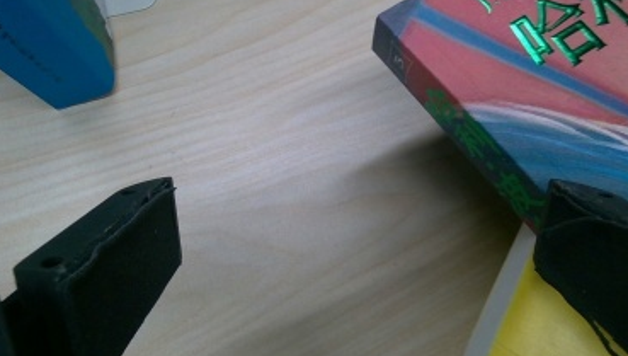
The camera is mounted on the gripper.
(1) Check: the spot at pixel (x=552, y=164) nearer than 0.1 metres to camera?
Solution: Yes.
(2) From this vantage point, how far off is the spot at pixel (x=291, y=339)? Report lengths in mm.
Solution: 135
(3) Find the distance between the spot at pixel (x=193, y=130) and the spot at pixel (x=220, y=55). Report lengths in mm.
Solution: 44
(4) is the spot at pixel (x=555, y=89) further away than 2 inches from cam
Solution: Yes.
